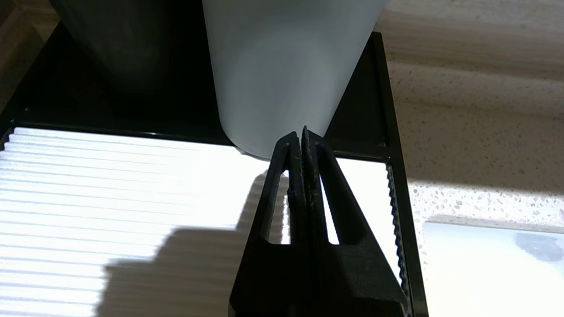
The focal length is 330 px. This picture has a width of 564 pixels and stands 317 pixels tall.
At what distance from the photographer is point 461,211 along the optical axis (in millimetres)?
245

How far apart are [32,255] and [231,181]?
0.09 meters

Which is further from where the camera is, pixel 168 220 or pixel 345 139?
pixel 345 139

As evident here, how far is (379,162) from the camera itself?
18.0 centimetres

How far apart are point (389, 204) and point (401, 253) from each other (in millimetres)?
25

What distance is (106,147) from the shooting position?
0.16 metres

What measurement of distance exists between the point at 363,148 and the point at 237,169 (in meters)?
0.07

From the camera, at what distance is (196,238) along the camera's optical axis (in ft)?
0.47

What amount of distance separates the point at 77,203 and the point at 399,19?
0.24m

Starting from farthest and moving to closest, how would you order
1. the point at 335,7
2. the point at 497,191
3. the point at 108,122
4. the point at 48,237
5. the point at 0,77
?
the point at 497,191
the point at 0,77
the point at 108,122
the point at 48,237
the point at 335,7

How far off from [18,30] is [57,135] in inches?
5.35

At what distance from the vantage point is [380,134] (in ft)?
0.63

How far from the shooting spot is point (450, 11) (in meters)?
0.23

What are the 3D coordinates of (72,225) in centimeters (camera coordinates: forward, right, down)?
(14.0, -9.2, 2.9)

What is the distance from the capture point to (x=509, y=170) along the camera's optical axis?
266 mm

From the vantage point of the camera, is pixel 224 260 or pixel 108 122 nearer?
pixel 224 260

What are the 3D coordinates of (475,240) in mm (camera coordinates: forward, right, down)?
(261, 152, 65)

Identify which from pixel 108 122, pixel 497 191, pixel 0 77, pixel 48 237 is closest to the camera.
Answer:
pixel 48 237

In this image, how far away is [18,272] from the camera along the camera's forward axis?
12.7 cm

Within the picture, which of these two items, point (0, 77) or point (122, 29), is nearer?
point (122, 29)

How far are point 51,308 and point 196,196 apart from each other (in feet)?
0.23

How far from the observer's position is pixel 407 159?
0.26 metres

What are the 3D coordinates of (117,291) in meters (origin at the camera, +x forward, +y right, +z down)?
(0.129, -0.066, 0.053)
